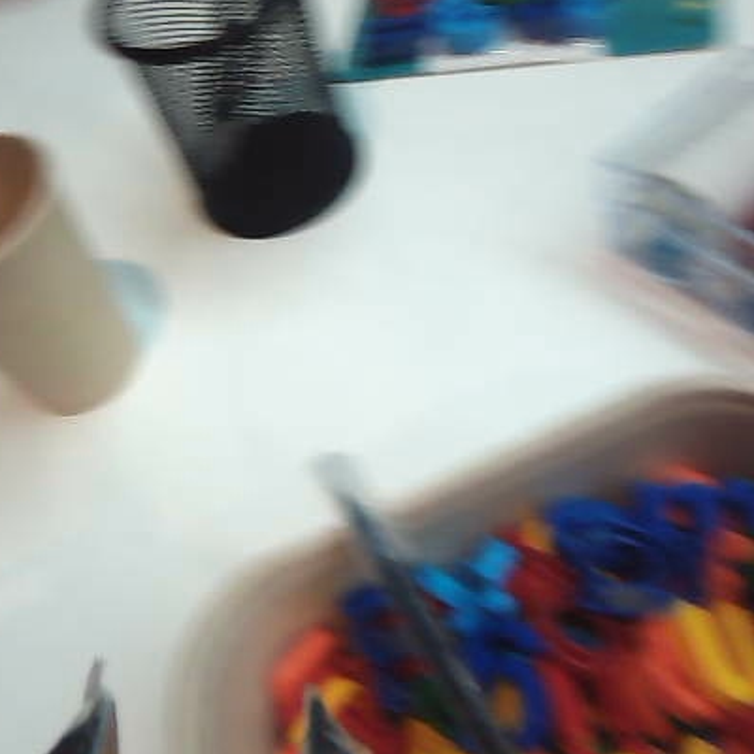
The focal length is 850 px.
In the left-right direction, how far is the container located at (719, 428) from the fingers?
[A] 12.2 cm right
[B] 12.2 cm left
[A] 12.2 cm right

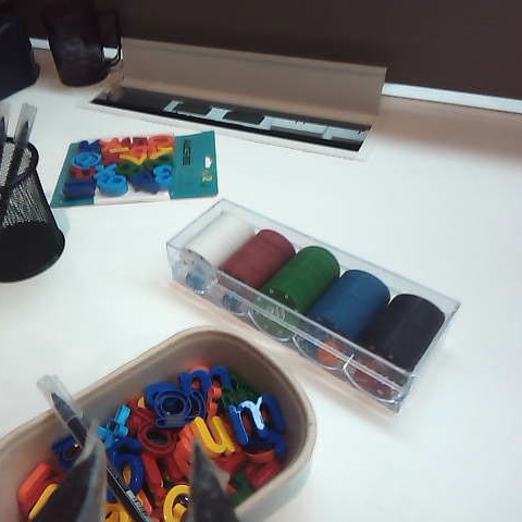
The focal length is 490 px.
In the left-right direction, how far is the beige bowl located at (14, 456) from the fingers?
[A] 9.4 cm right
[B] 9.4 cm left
[B] 9.4 cm left

